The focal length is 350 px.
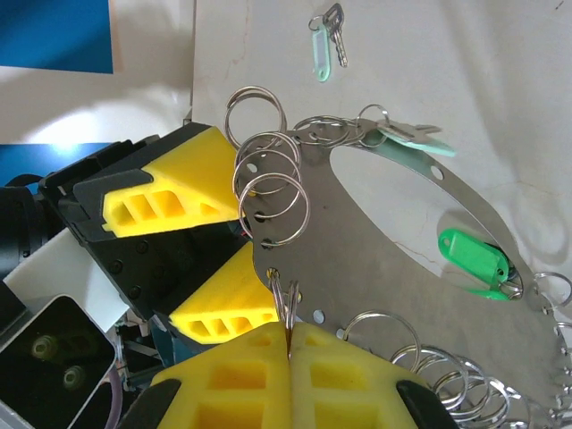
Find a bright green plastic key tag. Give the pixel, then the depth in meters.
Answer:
(474, 261), 0.211 meters

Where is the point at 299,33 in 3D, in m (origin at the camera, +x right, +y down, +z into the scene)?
(0.015, -0.176, 0.339)

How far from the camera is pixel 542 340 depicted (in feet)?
0.558

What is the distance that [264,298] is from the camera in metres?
0.137

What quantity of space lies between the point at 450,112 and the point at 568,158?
0.232ft

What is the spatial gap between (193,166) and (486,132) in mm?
171

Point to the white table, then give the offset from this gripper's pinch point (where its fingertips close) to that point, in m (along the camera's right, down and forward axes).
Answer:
[447, 71], offset (0.100, -0.122, 0.122)

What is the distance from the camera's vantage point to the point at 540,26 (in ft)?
0.562

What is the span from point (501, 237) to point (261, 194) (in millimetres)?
153

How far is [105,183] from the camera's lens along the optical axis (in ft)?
0.409

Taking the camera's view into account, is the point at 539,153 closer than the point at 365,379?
No

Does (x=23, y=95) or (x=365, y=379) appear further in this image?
(x=23, y=95)

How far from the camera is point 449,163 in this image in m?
0.223

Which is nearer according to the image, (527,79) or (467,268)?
(527,79)

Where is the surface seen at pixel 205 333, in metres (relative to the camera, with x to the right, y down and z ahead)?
(-0.035, 0.052, 0.154)

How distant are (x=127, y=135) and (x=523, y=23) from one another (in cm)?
63.5

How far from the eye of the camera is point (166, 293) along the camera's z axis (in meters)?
0.175

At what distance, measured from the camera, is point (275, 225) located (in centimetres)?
11.4

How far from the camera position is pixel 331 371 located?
0.072 m
